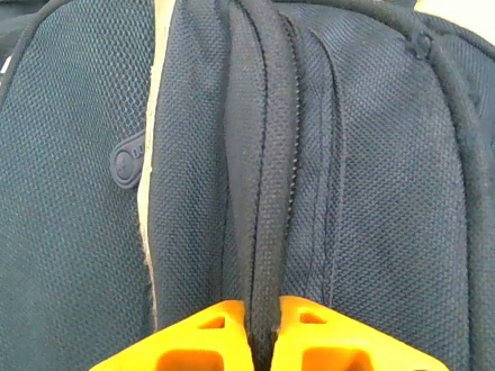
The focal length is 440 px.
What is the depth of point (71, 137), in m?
0.139
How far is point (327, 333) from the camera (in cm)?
7.3
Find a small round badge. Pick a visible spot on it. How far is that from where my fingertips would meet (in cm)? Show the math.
Where the fingertips would meet: at (260, 318), depth ≈ 9.4 cm
Small round badge: at (129, 163), depth ≈ 12.7 cm
Forward = object depth − fingertip depth = 12.7 − 9.4 = 3.3 cm
Right of the fingertips ≈ -3.7 cm
Down from the fingertips ≈ -3.3 cm
Distance = √(forward² + right² + down²) = √(3.3² + (-3.7)² + (-3.3)²) = 6.0 cm
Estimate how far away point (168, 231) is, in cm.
10.6
